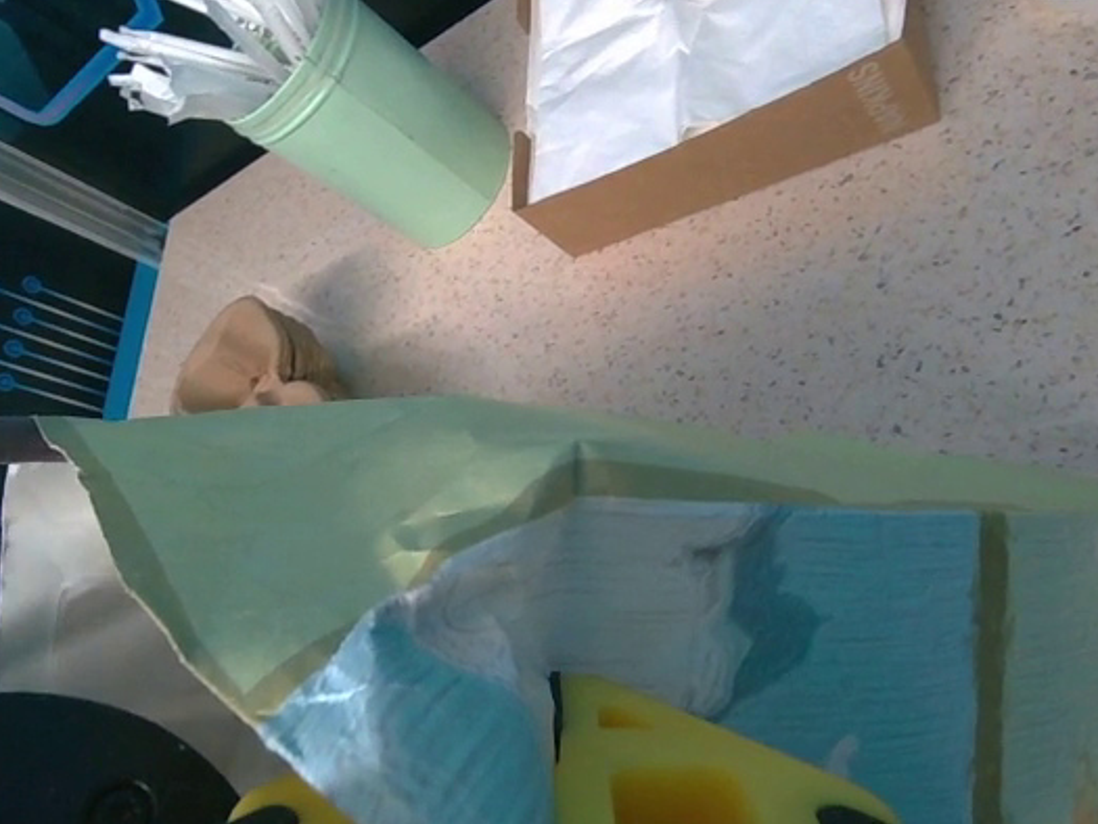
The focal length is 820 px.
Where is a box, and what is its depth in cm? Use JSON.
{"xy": [879, 101], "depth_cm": 35.8}
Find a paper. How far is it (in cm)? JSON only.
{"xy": [684, 17], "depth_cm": 42.6}
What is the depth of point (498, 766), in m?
0.062
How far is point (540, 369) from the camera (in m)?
0.474
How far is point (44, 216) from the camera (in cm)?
85.9
